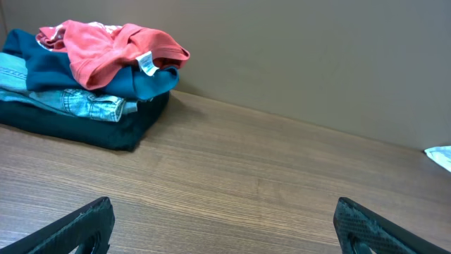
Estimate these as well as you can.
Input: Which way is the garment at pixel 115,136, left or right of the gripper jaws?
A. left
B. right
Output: A
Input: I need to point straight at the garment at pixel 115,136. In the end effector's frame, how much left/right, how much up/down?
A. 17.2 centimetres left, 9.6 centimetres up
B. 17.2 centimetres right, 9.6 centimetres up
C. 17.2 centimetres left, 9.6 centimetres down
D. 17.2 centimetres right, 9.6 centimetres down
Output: C
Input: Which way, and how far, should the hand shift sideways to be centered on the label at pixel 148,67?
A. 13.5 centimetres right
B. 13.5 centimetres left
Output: B
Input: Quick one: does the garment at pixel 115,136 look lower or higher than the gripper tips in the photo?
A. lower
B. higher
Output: B
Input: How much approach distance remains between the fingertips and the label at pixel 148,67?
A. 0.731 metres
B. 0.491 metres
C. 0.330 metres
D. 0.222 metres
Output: C
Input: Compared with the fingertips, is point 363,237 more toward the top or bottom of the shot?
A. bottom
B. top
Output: A
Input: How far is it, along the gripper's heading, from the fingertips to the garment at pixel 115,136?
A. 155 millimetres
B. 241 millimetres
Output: B
